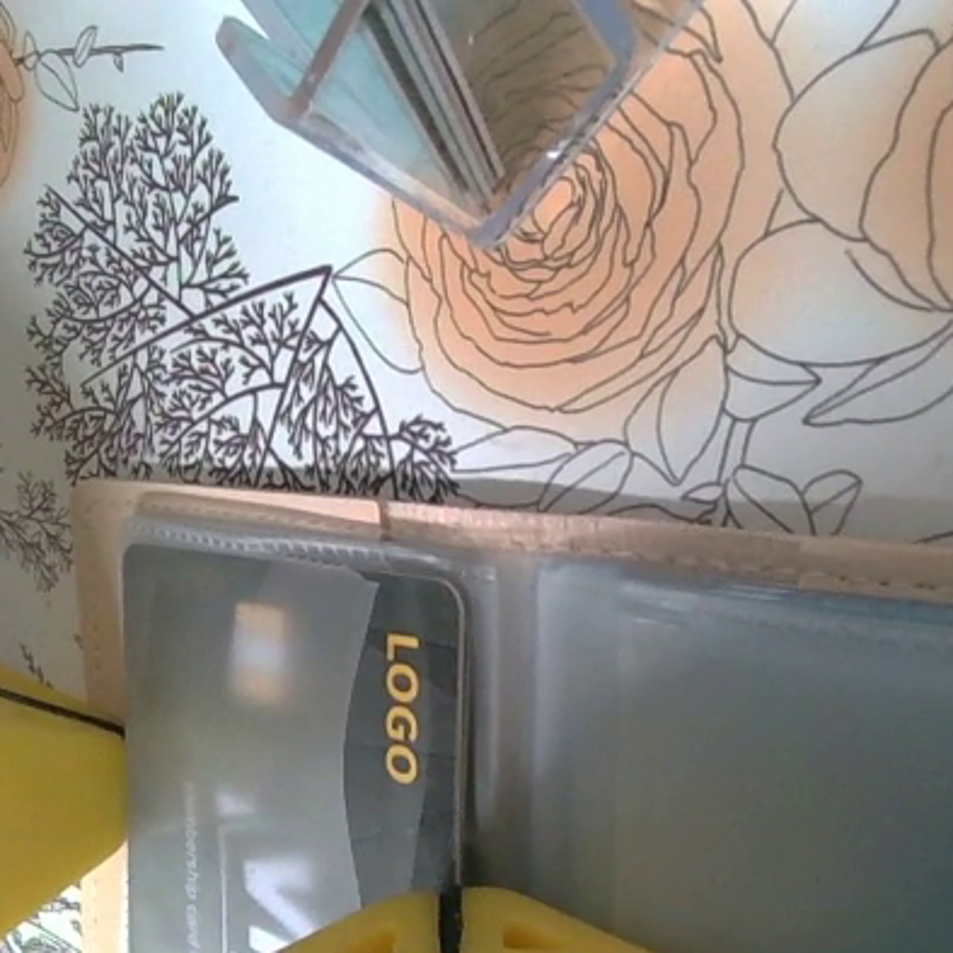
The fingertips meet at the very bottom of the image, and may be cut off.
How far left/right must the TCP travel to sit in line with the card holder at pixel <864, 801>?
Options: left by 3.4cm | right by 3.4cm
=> right by 3.4cm
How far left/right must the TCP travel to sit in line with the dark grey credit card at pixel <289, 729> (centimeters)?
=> left by 1.8cm
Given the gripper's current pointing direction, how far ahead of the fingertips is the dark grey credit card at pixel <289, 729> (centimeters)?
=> 2.2cm
